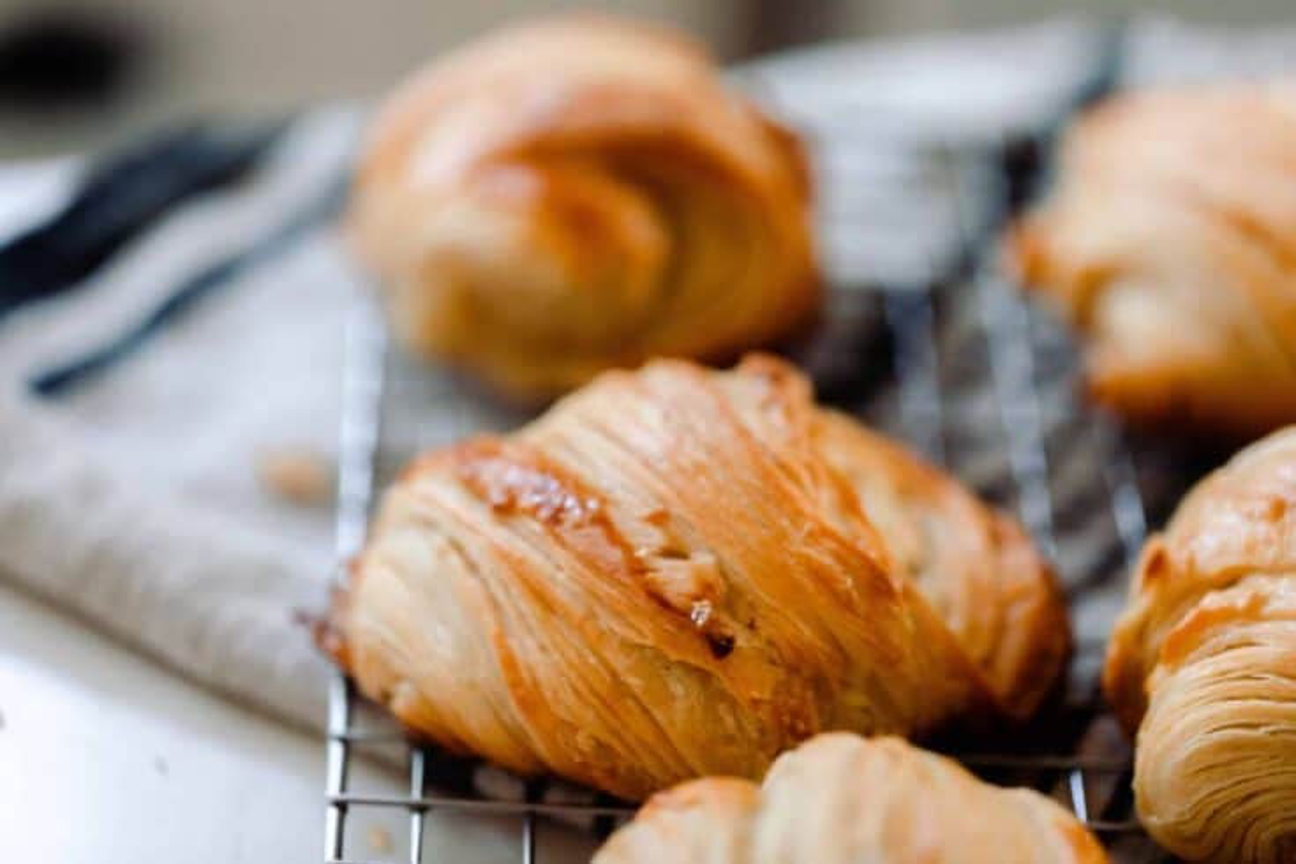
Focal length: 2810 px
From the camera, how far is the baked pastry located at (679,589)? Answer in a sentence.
Along the camera's viewing axis, the baked pastry located at (679,589) is 40.5 centimetres out.
